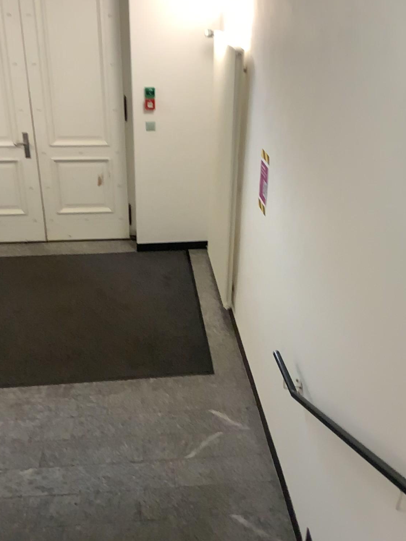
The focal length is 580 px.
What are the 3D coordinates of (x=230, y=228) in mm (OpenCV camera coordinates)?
(214, -335, 4541)

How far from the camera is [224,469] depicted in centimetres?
344

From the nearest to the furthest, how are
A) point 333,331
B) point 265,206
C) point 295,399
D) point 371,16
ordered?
point 371,16
point 333,331
point 295,399
point 265,206

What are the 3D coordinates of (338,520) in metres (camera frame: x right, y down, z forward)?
(0.56, 1.03, 2.44)

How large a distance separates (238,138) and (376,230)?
2.42 m

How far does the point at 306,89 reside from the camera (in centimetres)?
266

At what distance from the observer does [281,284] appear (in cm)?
327

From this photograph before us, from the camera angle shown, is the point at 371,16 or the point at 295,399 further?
the point at 295,399

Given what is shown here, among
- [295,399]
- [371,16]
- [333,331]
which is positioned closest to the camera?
[371,16]

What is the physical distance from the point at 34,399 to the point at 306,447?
195 centimetres

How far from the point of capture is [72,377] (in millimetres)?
4156

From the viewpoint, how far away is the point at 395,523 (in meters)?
1.84

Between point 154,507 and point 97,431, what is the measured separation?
2.29 feet

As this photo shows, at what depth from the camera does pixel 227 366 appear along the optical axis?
14.0ft

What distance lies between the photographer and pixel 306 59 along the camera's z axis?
2.64 m

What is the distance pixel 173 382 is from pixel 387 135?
2.75 m

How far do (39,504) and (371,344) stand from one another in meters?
2.16

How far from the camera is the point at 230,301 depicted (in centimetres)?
489

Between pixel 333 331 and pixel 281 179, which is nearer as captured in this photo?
pixel 333 331

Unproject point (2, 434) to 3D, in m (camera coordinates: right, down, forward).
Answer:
(-1.26, 1.03, 3.66)

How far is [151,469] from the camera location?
11.3 ft

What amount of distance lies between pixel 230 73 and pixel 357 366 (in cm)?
269
